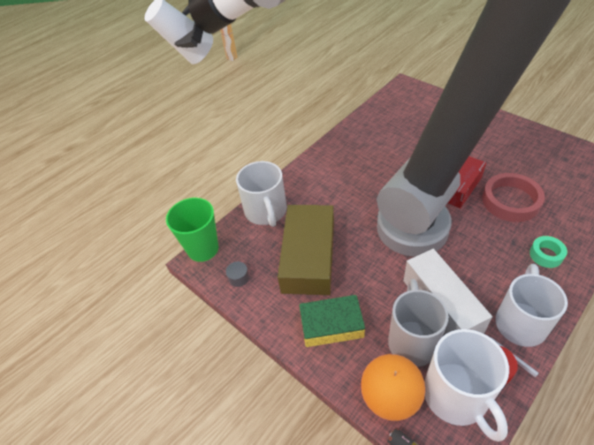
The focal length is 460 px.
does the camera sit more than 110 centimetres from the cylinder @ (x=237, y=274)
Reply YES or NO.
NO.

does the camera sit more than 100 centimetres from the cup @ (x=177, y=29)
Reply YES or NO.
NO.

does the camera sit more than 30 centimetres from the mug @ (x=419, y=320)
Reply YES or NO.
YES.

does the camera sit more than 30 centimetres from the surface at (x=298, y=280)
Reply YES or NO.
YES.

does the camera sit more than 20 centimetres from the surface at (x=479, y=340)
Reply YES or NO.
YES.

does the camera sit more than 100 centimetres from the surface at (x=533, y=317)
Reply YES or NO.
NO.

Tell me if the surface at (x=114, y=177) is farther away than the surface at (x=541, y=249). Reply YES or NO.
YES.

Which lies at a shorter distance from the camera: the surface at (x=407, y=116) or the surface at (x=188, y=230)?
The surface at (x=188, y=230).

